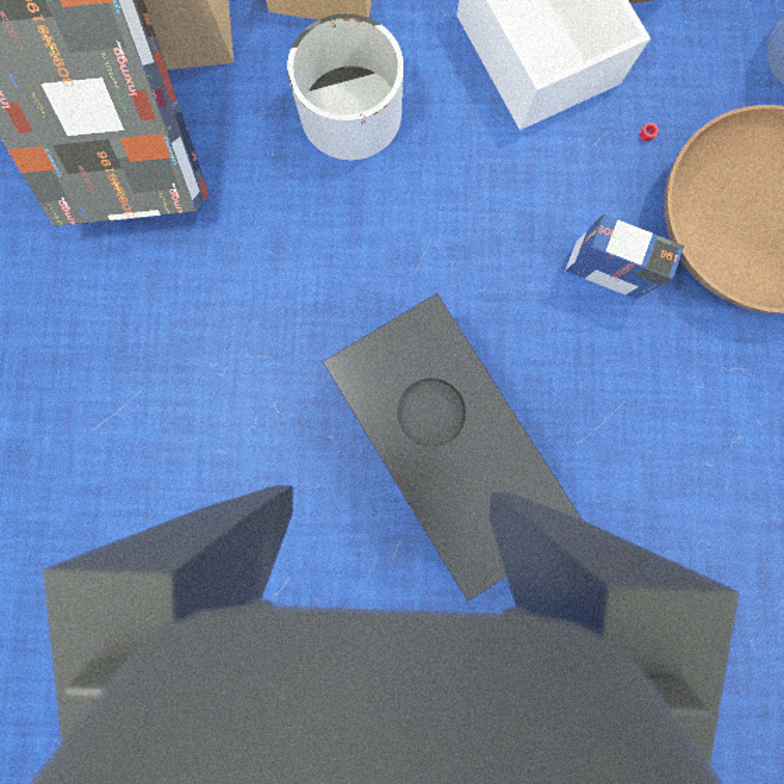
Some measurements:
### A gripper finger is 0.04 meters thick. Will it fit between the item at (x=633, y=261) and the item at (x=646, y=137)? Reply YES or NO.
YES.

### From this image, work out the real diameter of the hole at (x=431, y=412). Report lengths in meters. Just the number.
0.04

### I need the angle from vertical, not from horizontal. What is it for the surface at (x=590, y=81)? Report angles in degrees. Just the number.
0

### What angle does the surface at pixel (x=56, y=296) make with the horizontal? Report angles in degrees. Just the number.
0

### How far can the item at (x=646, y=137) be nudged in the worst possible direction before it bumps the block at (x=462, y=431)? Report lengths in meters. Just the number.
0.19

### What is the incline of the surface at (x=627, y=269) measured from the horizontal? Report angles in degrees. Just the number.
89

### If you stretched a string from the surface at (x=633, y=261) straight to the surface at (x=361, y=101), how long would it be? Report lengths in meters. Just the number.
0.21

